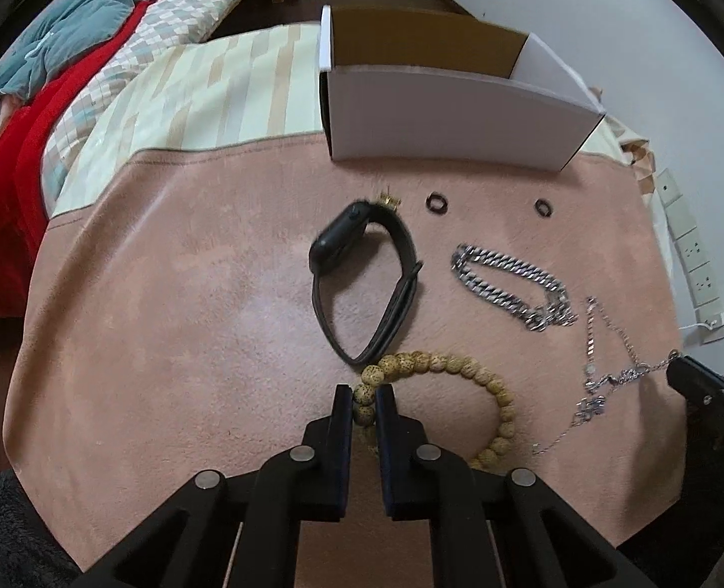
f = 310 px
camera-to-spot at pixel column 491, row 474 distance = 7.1 cm.
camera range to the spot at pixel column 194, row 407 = 13.4 cm.
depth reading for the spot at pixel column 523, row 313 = 15.5 cm.
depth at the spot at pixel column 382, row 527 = 11.8 cm.
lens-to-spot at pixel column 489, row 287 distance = 15.9 cm.
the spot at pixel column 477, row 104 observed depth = 14.2 cm.
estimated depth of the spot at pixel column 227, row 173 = 18.2 cm.
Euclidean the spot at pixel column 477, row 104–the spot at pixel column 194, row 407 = 22.4 cm.
